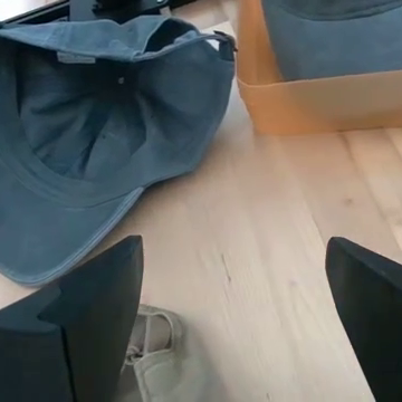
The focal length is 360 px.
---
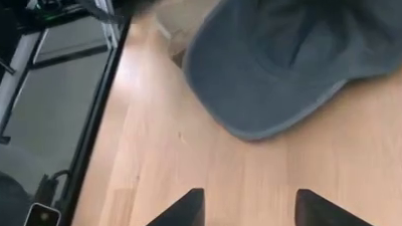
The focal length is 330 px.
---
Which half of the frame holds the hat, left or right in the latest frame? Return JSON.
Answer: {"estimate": "right"}
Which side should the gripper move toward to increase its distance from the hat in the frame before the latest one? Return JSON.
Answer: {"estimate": "right"}
